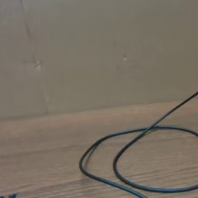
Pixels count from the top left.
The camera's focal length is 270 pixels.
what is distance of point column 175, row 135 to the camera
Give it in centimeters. Depth: 47.5 centimeters.
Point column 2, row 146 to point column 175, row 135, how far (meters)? It comes to 0.331 meters.
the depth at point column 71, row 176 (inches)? It's 16.5 inches away.
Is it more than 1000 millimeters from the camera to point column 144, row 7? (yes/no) no
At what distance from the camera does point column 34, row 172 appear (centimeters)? Approximately 44.7 centimeters.
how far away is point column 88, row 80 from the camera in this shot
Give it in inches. Maybe 24.7 inches.
